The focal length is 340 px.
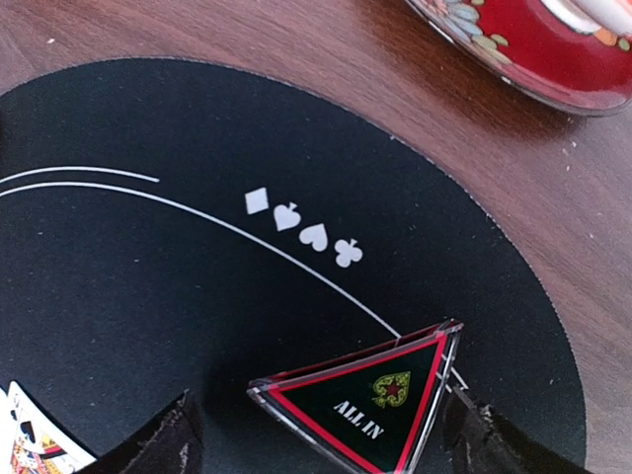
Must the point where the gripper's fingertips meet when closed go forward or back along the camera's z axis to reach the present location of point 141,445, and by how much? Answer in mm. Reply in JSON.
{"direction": "back", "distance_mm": 33}

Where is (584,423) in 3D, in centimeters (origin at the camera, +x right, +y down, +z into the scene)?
(12.2, 8.7, 10.4)

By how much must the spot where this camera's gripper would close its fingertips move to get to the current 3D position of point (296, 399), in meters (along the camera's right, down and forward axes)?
(-0.009, -0.003, 0.003)

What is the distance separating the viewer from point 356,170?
10.6cm

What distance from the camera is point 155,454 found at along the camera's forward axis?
59 millimetres

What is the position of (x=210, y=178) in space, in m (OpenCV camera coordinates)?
(-0.035, -0.018, 0.104)

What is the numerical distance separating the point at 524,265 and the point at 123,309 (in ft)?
0.468

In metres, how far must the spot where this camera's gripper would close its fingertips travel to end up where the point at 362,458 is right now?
0.025

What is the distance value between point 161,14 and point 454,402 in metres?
0.179

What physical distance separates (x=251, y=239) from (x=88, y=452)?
0.372 feet

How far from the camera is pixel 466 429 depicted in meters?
0.074

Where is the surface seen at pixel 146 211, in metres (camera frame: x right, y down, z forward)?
(-0.058, -0.008, 0.102)

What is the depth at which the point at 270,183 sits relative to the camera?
0.104 metres

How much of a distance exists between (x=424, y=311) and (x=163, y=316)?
8.5 centimetres

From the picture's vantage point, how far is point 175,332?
10.0 cm

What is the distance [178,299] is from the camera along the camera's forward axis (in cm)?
10.0

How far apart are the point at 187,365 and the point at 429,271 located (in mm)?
85

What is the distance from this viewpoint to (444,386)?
9.7 centimetres

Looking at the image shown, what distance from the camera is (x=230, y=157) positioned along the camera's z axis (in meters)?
0.104

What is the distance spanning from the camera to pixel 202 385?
9.9 cm

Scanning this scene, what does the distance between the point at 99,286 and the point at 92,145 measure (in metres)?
0.052

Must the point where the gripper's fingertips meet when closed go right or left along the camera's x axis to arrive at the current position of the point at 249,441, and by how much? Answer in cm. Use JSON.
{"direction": "left", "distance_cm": 2.6}
